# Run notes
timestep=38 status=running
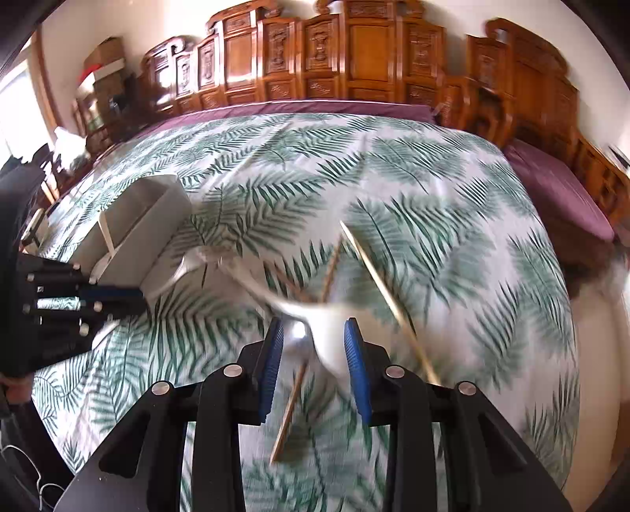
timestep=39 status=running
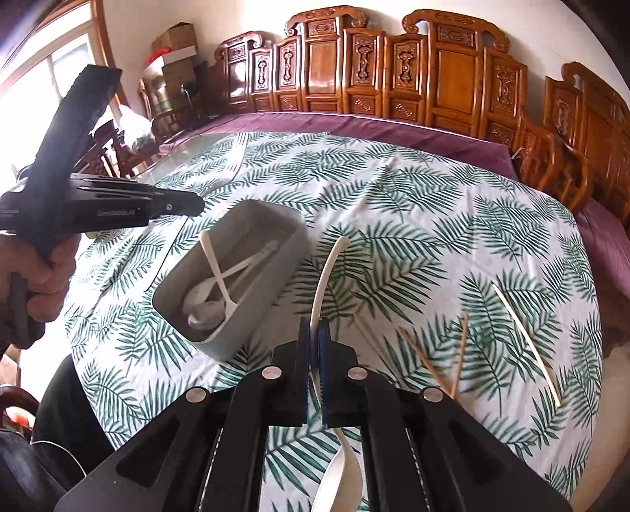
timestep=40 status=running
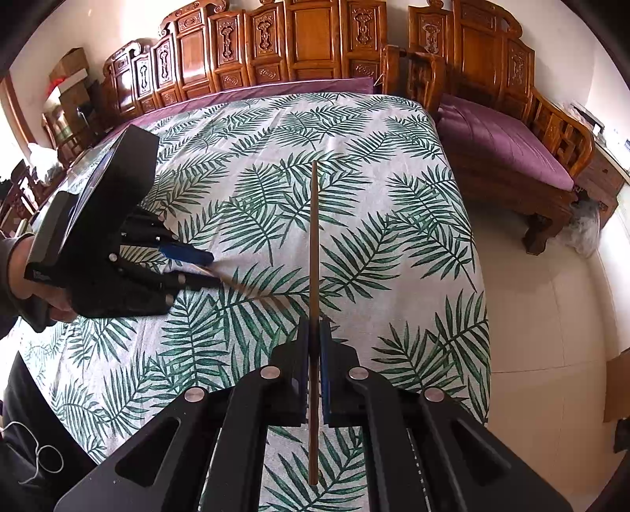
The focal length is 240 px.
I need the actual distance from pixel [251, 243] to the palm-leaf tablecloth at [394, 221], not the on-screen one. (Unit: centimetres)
Roughly 15.6 centimetres.

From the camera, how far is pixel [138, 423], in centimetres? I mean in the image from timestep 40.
Somewhere near 15.0 centimetres.

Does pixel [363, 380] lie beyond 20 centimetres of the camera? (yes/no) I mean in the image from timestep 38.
no

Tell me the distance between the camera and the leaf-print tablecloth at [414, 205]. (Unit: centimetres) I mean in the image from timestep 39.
Close to 36.8 centimetres.

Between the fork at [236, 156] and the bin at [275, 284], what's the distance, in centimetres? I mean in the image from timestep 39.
I'd say 48.8 centimetres.

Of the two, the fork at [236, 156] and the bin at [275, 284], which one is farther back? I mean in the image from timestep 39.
My answer is the fork.

